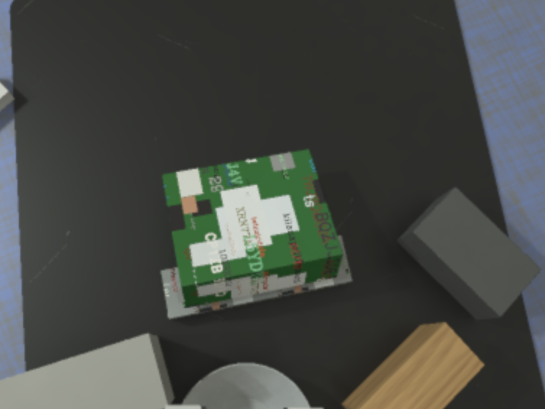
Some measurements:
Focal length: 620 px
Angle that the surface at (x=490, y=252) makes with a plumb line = 90°
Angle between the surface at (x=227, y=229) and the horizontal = 18°
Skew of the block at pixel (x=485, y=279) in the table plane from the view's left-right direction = 45°
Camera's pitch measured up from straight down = 14°
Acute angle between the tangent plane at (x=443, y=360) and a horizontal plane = 0°
